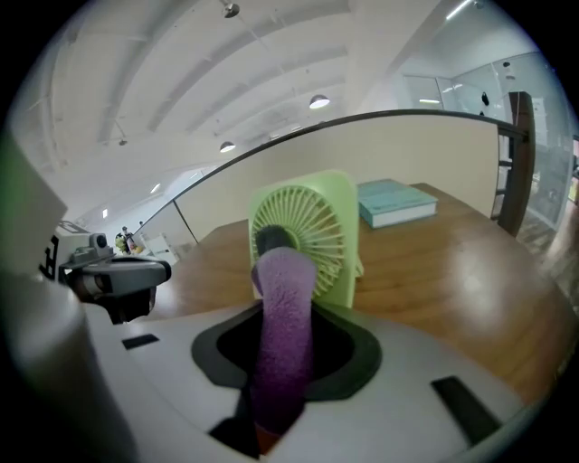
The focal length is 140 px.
(1) Give a pixel on a fan, and its distance along the optical axis in inches.
Solution: (312, 231), 4.6 inches
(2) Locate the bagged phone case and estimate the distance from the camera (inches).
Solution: The camera can't see the bagged phone case from here.
(3) Estimate the distance that separates pixel (228, 176) and pixel (398, 311). Use a full sentence.
Solution: A string stretched from pixel (228, 176) to pixel (398, 311) would measure 26.7 inches.
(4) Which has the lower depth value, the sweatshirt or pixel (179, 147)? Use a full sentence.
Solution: I don't see the sweatshirt anywhere in the frame.
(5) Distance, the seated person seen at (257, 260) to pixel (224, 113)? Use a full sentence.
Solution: I can't see the seated person here.
